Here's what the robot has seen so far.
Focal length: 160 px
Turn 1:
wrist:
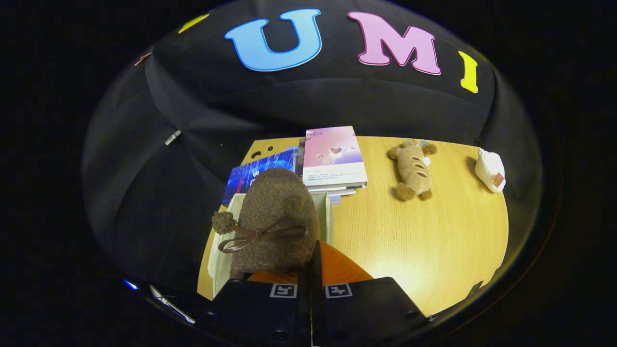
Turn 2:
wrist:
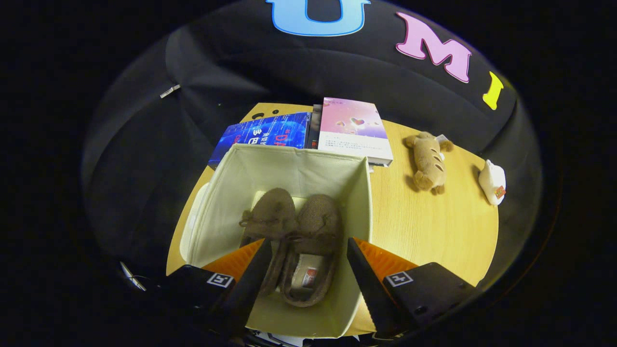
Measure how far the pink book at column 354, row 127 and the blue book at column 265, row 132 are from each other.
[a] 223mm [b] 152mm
[a]

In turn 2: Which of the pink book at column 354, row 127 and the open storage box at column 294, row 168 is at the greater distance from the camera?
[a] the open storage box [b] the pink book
[b]

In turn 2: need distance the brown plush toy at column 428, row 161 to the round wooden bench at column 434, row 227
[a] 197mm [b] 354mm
[a]

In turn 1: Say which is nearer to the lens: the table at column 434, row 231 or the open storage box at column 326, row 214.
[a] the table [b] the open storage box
[b]

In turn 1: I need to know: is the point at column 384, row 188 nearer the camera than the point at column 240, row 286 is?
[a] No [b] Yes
[a]

